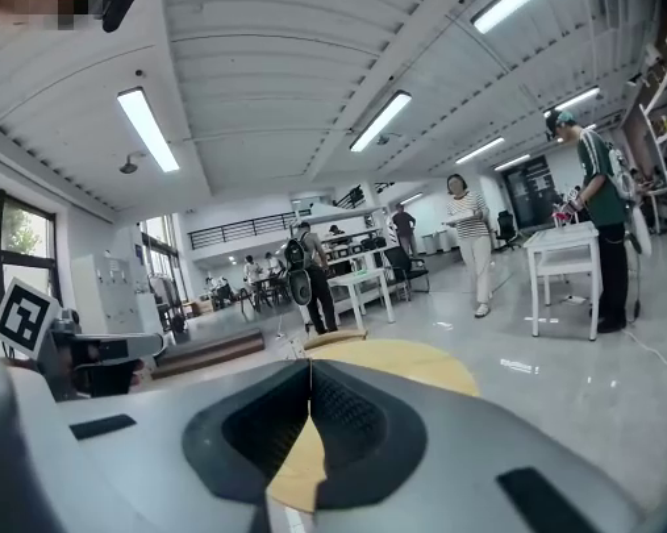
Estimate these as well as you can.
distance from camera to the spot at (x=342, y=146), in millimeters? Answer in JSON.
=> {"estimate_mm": 3203}
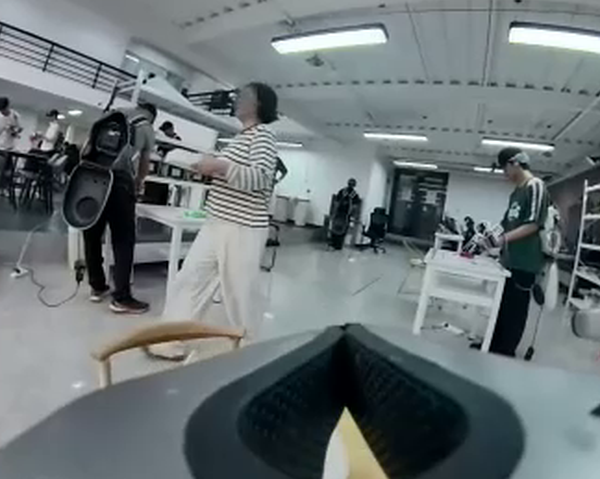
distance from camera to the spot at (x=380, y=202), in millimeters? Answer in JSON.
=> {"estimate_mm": 5189}
